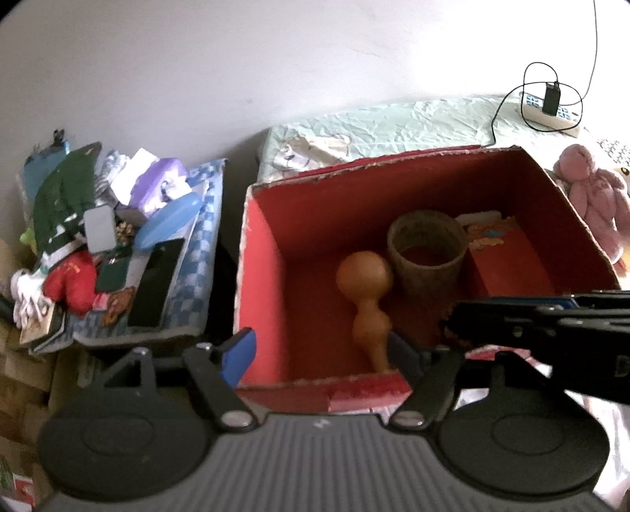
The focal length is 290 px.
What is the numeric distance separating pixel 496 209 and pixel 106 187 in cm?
66.6

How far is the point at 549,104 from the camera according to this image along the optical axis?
0.42m

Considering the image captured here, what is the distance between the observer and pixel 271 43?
0.47 m

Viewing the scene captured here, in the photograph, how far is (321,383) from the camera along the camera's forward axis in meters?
0.15

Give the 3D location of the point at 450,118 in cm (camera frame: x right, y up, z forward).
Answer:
(26.4, 30.2, 52.4)

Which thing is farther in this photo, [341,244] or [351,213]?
[341,244]

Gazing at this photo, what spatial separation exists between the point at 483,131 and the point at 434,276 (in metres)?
0.41

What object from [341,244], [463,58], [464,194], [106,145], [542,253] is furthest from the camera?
[106,145]

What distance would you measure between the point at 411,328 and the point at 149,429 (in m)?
0.27

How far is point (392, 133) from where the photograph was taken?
1.694 feet

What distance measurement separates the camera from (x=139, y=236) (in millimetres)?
456

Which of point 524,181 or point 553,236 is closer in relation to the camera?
point 553,236

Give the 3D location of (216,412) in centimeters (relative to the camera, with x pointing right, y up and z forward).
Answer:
(-2.6, -3.7, 6.1)

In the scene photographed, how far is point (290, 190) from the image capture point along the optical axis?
0.27 m

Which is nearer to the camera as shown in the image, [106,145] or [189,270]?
[189,270]

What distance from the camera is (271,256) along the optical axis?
0.31 metres

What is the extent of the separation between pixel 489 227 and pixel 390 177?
13.3 cm

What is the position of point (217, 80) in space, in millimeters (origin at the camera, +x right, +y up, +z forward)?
(-235, 396, 519)

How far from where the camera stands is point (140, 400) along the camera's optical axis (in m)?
0.06

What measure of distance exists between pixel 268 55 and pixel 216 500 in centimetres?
66.3

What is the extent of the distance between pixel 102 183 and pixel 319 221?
467 mm

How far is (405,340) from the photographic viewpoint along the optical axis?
0.384 feet

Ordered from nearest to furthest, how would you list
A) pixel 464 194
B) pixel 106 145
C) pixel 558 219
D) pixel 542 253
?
pixel 558 219 → pixel 542 253 → pixel 464 194 → pixel 106 145
